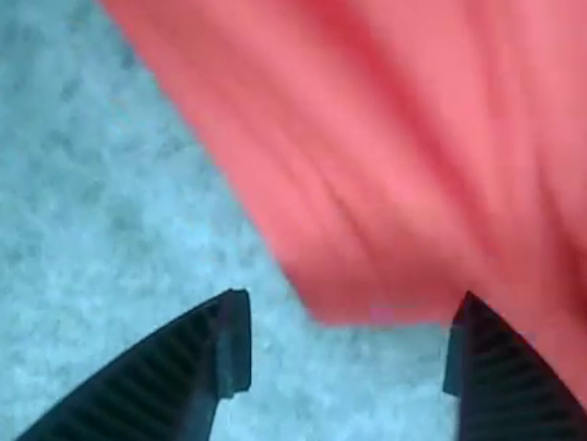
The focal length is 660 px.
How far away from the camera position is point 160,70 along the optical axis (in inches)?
4.90

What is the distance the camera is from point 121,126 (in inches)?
5.13

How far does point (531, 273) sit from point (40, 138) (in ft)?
0.345

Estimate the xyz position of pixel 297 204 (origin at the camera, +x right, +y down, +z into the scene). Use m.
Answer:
(0.001, -0.003, 0.138)

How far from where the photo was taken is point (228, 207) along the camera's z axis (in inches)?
5.50

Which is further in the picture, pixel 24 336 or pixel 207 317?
pixel 24 336

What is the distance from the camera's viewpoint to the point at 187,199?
0.139 meters

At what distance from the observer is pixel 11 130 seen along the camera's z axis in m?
0.133

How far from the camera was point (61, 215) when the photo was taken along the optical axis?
5.64 inches

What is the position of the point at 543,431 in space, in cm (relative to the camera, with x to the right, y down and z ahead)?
(3.4, 2.8, 9.2)

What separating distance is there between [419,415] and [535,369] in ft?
0.226

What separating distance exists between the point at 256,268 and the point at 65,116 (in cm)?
5.1

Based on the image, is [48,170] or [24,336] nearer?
[48,170]

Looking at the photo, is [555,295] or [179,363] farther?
[555,295]

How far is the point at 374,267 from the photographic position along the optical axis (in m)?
0.143

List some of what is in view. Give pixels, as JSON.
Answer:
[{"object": "rumpled red cotton shirt", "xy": [467, 56]}]

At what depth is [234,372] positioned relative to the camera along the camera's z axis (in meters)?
0.123

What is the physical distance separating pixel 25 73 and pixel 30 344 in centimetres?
7.2
